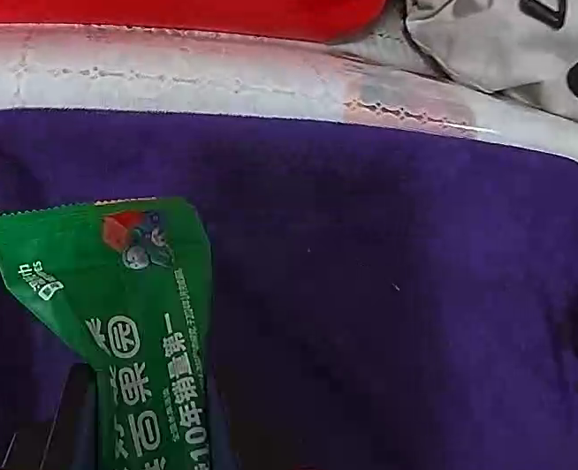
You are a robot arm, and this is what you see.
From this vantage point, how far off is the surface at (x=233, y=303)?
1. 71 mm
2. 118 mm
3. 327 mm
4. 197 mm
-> 4
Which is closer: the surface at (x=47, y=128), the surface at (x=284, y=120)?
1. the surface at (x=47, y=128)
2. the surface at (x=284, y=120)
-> 1
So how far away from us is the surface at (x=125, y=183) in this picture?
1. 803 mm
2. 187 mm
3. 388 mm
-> 2
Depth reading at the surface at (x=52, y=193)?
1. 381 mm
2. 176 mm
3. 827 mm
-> 2
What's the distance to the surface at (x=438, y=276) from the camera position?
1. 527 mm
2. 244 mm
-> 2
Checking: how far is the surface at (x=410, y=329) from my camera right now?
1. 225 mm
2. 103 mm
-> 1
